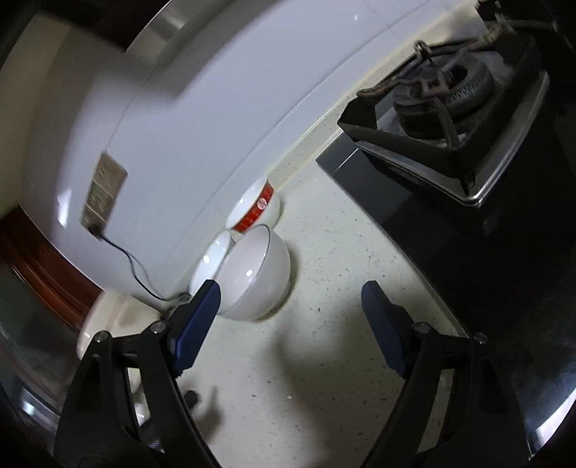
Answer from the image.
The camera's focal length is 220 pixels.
> How long would a straight line from the point at (368, 307) to the point at (470, 311) be? I need it in inches. Just the number.
2.4
> For the log: distance between the point at (224, 347) and the point at (337, 409)? I need it in inches. Just the number.
7.7
> Looking at this photo, what's the depth of the point at (454, 243)? I need it in inches. Just the number.
4.5
